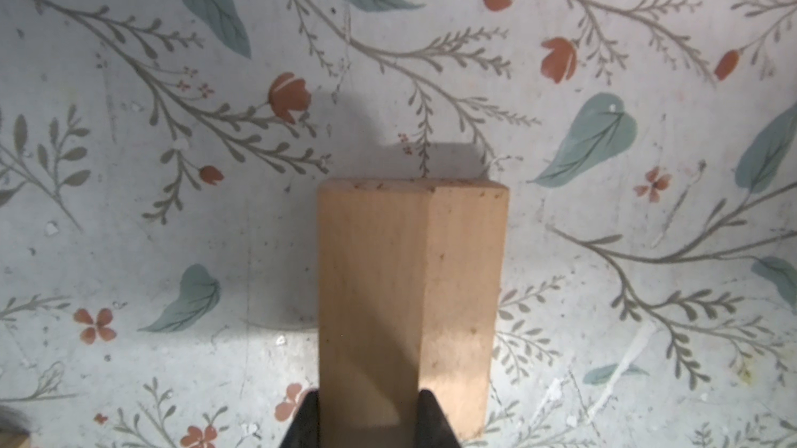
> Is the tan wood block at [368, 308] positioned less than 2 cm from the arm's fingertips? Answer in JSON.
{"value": false}
